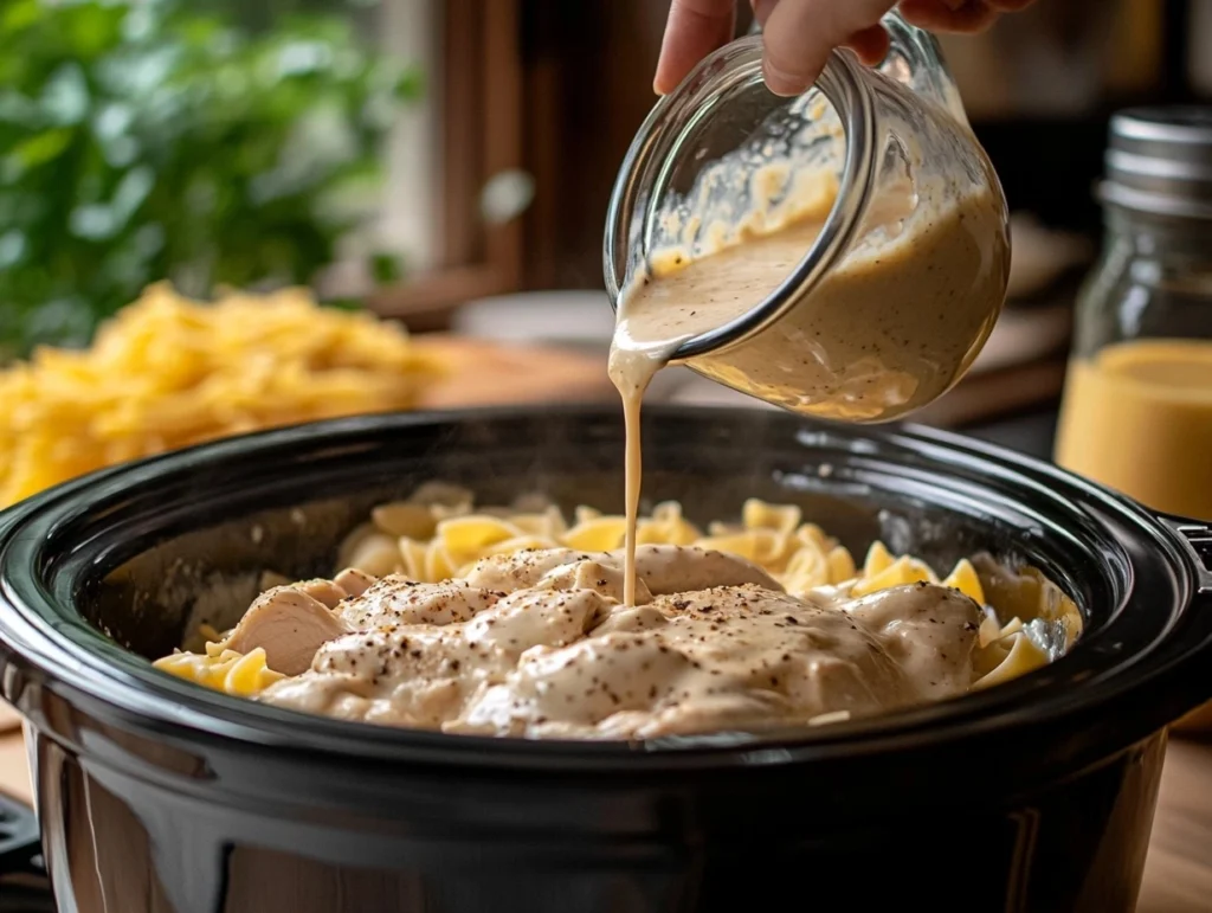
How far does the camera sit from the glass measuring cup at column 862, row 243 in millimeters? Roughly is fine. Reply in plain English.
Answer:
The glass measuring cup at column 862, row 243 is at a depth of 594 millimeters.
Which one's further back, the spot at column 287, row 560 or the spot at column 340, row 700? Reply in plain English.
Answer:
Of the two, the spot at column 287, row 560 and the spot at column 340, row 700, the farther is the spot at column 287, row 560.
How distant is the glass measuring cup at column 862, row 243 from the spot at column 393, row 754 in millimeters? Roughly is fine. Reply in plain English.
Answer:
The real-world distance between the spot at column 393, row 754 and the glass measuring cup at column 862, row 243 is approximately 198 millimeters.
